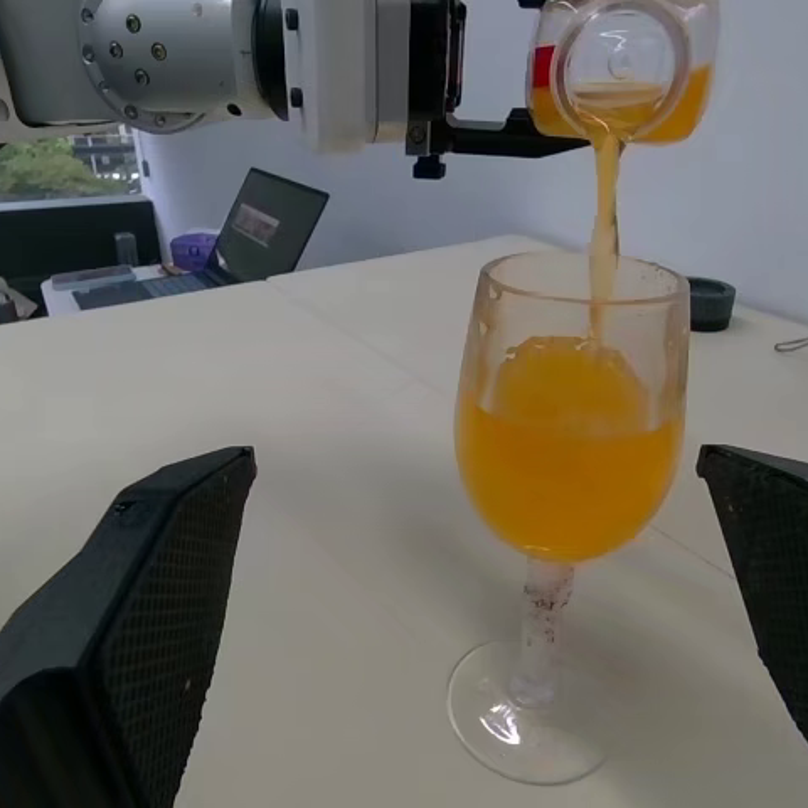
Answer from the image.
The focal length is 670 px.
Query: How wide must the gripper open to fit around the drink located at [566, 462], in cm? Just the number.
Result: 6.5
Query: I want the one farther from the camera, the drink located at [566, 462] or the laptop located at [271, 223].
Result: laptop
Query: From this vantage point, how far off is the stem located at [532, 685], in cm? Just the number.
Result: 26.2
